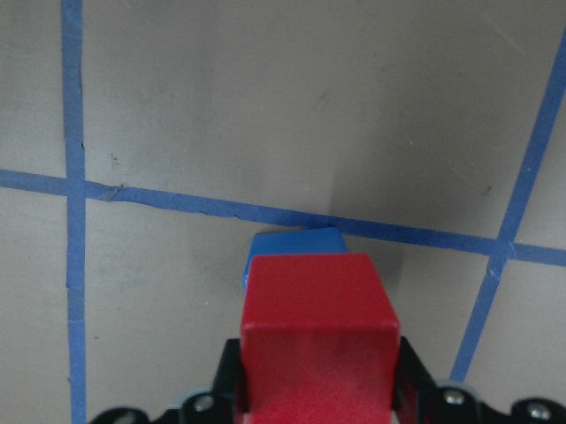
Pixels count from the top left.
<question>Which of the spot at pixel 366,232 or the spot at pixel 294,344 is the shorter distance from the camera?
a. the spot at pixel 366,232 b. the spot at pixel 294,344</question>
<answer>b</answer>
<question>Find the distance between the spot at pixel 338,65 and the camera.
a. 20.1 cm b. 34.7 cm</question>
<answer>a</answer>
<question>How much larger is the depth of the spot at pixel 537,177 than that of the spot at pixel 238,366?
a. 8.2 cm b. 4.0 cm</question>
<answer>a</answer>
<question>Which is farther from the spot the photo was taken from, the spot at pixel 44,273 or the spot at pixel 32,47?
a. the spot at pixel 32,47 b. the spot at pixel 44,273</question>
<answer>b</answer>
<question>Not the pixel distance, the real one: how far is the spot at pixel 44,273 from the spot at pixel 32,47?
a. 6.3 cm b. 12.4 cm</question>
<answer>b</answer>
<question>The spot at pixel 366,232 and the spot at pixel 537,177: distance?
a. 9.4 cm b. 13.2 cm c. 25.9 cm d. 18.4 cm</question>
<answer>a</answer>
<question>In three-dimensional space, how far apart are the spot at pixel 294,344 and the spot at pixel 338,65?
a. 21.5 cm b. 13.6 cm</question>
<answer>b</answer>
